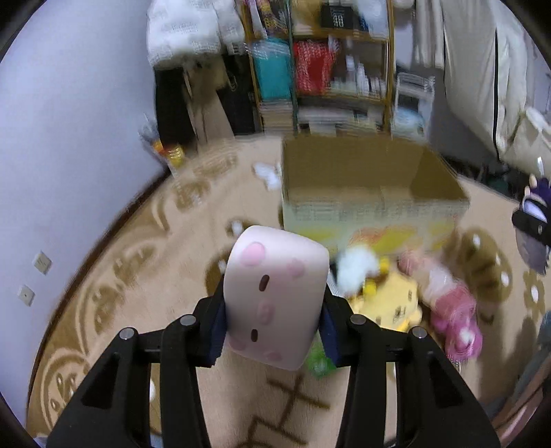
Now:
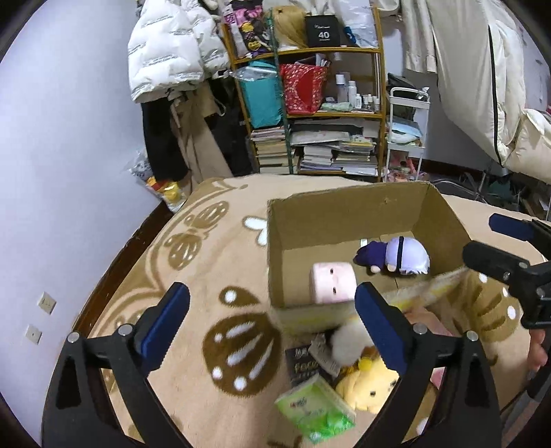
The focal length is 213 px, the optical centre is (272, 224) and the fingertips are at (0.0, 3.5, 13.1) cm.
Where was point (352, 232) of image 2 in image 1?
[355, 177]
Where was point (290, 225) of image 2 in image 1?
[299, 163]
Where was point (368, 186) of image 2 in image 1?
[372, 136]
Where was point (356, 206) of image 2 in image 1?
[360, 152]
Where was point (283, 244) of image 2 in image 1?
[291, 180]
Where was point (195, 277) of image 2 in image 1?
[202, 213]
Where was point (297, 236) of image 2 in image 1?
[306, 174]
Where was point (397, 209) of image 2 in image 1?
[397, 159]
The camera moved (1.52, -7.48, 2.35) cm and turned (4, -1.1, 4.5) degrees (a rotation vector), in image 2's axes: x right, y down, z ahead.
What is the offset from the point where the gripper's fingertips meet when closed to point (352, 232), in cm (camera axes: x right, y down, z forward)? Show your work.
Match in image 1: (355, 177)
Lens distortion: too large to triangulate
Depth ≈ 31.6 cm
Right of the camera ≈ 12.4 cm
Down from the camera ≈ 1.2 cm
From the fingertips = (right, down, depth) − fingertips = (12.4, 1.2, 31.6) − (0.0, 3.5, 13.1) = (12.4, -2.3, 18.5) cm
Between the fingers? no
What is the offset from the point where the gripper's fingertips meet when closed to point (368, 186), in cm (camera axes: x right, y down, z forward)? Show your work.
Match in image 1: (372, 136)
Lens distortion: too large to triangulate
Depth ≈ 25.6 cm
Right of the camera ≈ 12.6 cm
Down from the camera ≈ -5.0 cm
From the fingertips = (right, down, depth) − fingertips = (12.6, -5.0, 25.6) − (0.0, 3.5, 13.1) = (12.6, -8.5, 12.5) cm
Between the fingers? no
